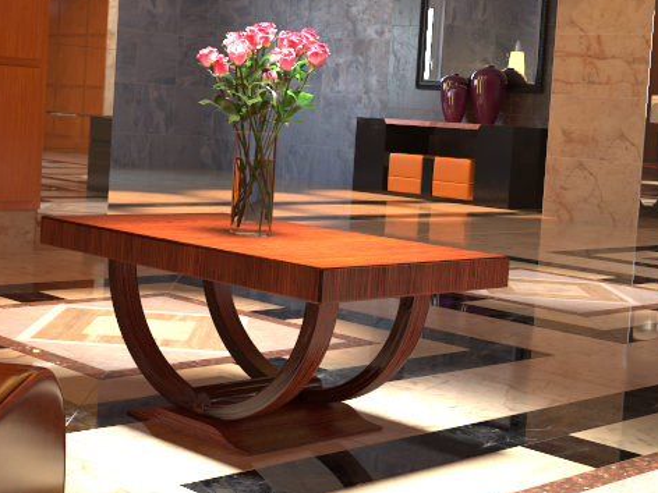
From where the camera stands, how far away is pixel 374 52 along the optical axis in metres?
15.2

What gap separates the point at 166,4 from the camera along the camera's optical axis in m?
16.7

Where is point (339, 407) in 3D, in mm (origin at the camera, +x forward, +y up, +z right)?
(3607, -464, 28)

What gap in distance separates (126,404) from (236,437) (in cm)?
50

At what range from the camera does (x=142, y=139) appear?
16729 millimetres

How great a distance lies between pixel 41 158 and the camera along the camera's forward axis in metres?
6.93

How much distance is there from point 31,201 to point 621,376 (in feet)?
12.1

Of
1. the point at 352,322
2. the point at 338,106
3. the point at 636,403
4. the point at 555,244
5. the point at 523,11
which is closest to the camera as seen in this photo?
the point at 636,403

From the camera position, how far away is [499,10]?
13.8m

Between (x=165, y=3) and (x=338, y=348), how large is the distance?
12.8m

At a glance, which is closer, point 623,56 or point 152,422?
point 152,422

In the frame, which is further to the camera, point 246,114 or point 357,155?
point 357,155

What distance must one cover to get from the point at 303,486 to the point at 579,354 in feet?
7.39

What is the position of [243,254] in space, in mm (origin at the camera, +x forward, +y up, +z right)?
(3011, -18, -210)

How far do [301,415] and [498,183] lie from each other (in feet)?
31.9

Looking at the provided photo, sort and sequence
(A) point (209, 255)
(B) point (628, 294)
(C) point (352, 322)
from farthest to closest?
(B) point (628, 294), (C) point (352, 322), (A) point (209, 255)

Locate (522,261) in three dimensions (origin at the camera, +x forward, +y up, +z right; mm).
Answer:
(8170, -92, 1255)

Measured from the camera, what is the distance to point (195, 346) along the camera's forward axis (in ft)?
15.0

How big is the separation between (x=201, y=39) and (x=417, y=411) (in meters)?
14.0

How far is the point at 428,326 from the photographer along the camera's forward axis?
5363 millimetres

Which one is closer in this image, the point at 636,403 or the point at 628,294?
the point at 636,403

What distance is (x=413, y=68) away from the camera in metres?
14.7

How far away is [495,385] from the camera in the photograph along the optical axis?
14.0 feet
